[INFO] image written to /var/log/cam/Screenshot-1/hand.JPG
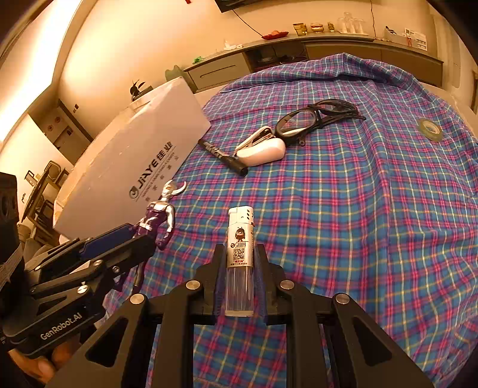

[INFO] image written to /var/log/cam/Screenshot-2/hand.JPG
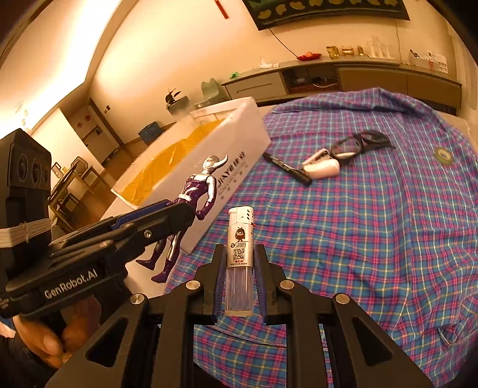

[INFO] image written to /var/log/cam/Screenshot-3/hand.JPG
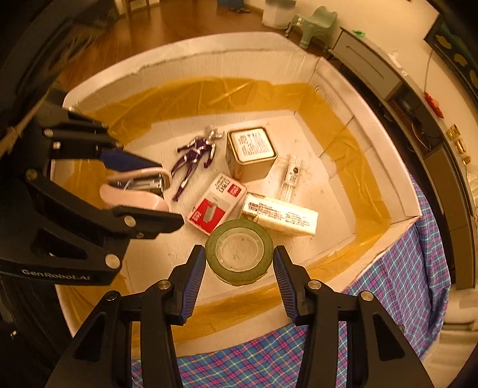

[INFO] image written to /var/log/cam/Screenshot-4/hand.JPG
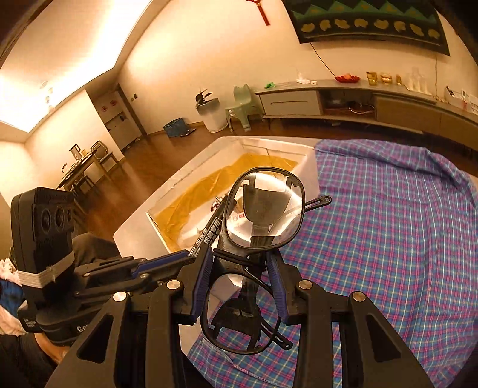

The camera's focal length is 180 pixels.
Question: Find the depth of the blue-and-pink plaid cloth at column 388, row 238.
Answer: The photo places the blue-and-pink plaid cloth at column 388, row 238 at a depth of 26.0 centimetres.

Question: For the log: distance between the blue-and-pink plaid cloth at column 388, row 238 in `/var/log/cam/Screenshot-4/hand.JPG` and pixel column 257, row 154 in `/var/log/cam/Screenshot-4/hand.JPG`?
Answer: The real-world distance between the blue-and-pink plaid cloth at column 388, row 238 in `/var/log/cam/Screenshot-4/hand.JPG` and pixel column 257, row 154 in `/var/log/cam/Screenshot-4/hand.JPG` is approximately 37.5 centimetres.

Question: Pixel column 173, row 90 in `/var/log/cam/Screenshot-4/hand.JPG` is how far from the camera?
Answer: The camera sees pixel column 173, row 90 in `/var/log/cam/Screenshot-4/hand.JPG` at a depth of 276.6 centimetres.

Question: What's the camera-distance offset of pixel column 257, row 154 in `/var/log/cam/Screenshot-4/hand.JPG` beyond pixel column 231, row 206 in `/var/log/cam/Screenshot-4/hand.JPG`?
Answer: Depth-wise, pixel column 257, row 154 in `/var/log/cam/Screenshot-4/hand.JPG` exceeds pixel column 231, row 206 in `/var/log/cam/Screenshot-4/hand.JPG` by 35.9 centimetres.

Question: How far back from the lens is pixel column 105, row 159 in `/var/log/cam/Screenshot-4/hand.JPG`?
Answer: The z-distance from the camera to pixel column 105, row 159 in `/var/log/cam/Screenshot-4/hand.JPG` is 337.1 centimetres.

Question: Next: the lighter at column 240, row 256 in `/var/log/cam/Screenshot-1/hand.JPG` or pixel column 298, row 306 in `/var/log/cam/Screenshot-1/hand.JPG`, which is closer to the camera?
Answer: Comparing how far the lighter at column 240, row 256 in `/var/log/cam/Screenshot-1/hand.JPG` and pixel column 298, row 306 in `/var/log/cam/Screenshot-1/hand.JPG` are from the camera, the nearer is pixel column 298, row 306 in `/var/log/cam/Screenshot-1/hand.JPG`.

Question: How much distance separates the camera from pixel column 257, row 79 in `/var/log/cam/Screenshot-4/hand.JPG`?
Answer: The z-distance from the camera to pixel column 257, row 79 in `/var/log/cam/Screenshot-4/hand.JPG` is 182.0 centimetres.

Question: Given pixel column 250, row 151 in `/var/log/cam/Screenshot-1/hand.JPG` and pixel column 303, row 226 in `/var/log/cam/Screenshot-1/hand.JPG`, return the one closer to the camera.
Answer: Between pixel column 250, row 151 in `/var/log/cam/Screenshot-1/hand.JPG` and pixel column 303, row 226 in `/var/log/cam/Screenshot-1/hand.JPG`, the one closer to the camera is pixel column 303, row 226 in `/var/log/cam/Screenshot-1/hand.JPG`.

